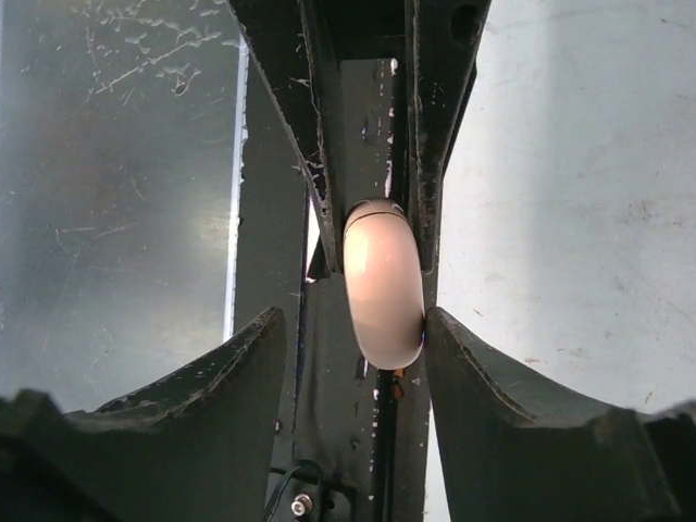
Is the spot at pixel column 368, row 370 at a shallower depth than the spot at pixel column 206, row 349? Reply YES or NO. -> YES
Please compute the straight-line distance between the spot at pixel column 230, row 179 and the spot at pixel column 368, row 370. (in mm) -> 175
Which is nearer in depth, the spot at pixel column 311, row 261 or the spot at pixel column 494, row 92? -> spot at pixel column 494, row 92
From the camera's point of view, which is nearer: the spot at pixel column 360, row 444 or the spot at pixel column 206, row 26? -> spot at pixel column 360, row 444
how far is the spot at pixel column 206, row 26 from the spot at pixel column 494, row 92 in real life
(in mm) -> 238
700mm — is the spot at pixel column 230, row 179 closer than that to the camera? Reply YES or NO. -> YES
What distance separates the spot at pixel column 311, row 261 from the spot at pixel column 206, row 349 (mm)? -> 118
